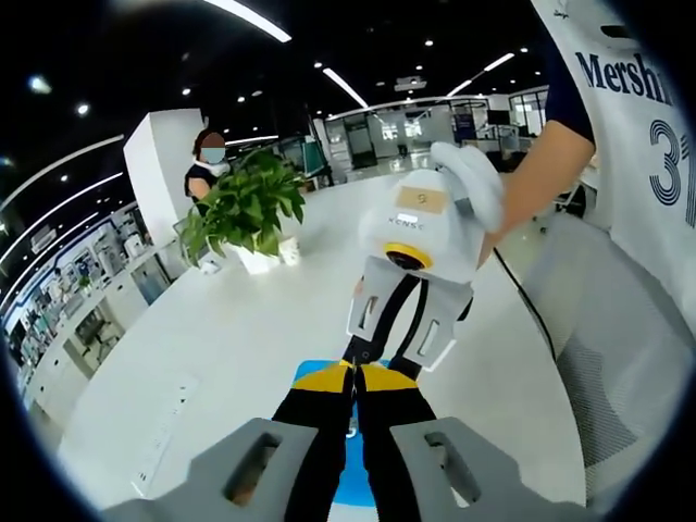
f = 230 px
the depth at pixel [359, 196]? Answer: about 1.22 metres
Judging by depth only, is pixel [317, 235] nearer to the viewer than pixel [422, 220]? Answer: no
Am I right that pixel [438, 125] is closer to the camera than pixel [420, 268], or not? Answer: no
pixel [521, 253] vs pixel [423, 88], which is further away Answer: pixel [423, 88]
